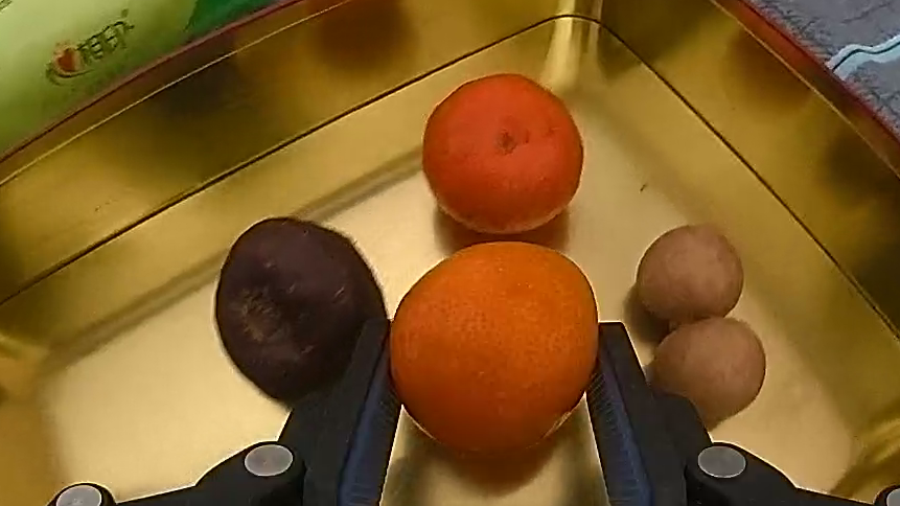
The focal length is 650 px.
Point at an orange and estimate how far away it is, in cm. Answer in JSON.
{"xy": [497, 331], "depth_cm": 10.3}
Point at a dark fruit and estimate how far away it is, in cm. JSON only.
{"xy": [299, 294], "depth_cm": 12.7}
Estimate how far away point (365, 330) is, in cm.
11.2
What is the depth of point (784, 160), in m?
0.162
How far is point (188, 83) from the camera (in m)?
0.146
